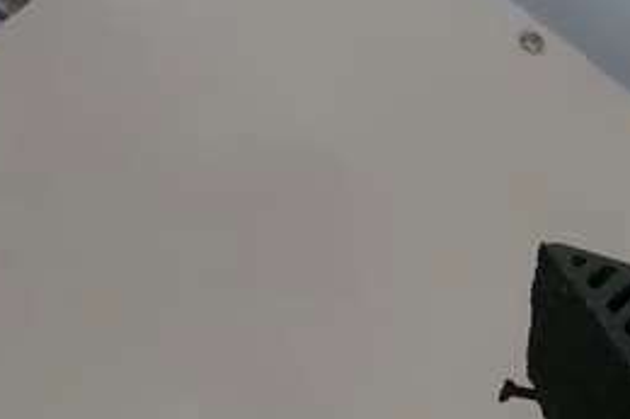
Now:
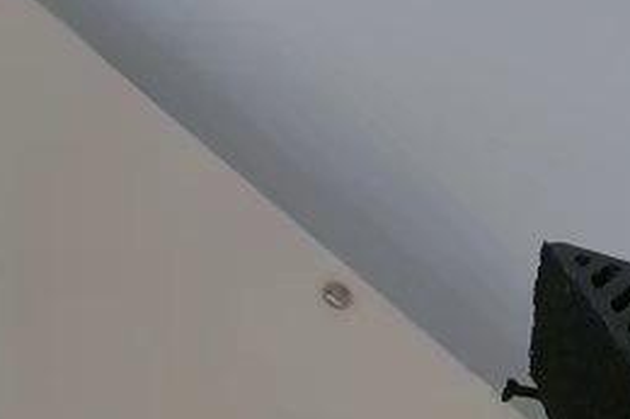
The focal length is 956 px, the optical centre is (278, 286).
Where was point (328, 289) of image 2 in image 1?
[523, 37]
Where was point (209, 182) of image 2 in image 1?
out of view
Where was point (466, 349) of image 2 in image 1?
out of view
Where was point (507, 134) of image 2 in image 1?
out of view
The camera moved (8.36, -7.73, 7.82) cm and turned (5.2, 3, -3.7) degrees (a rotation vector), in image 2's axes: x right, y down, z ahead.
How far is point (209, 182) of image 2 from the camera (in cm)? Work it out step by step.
Match in image 1: out of view, so can't triangulate
Depth ≈ 44.1 cm
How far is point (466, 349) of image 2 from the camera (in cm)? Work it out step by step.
Match in image 1: out of view, so can't triangulate
Depth ≈ 48.2 cm
